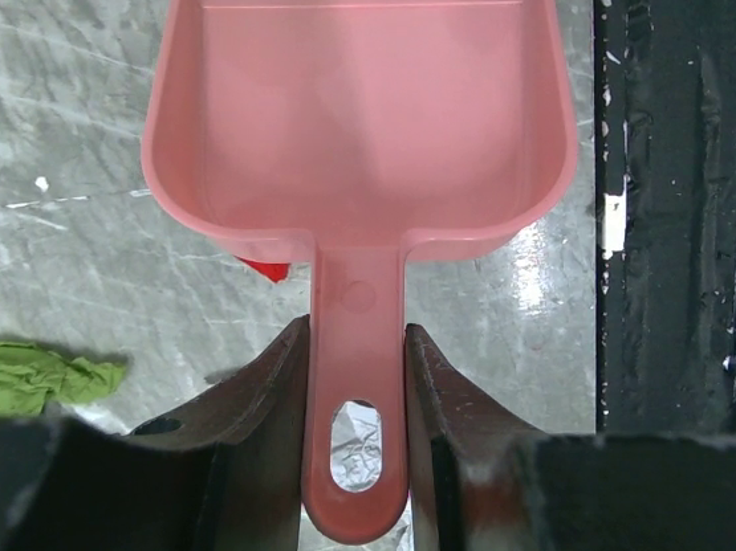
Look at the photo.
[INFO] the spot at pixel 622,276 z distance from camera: 23.7 cm.
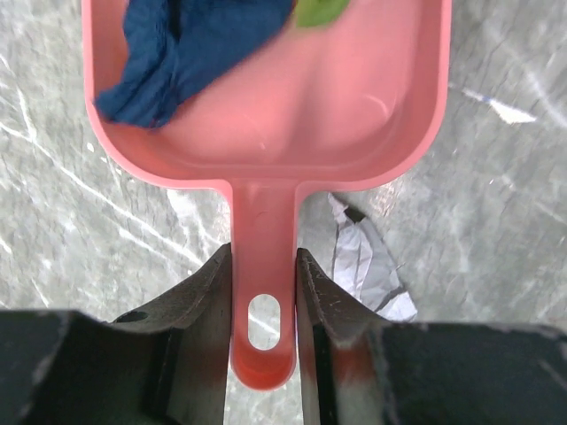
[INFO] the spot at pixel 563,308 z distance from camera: 20.2 cm.
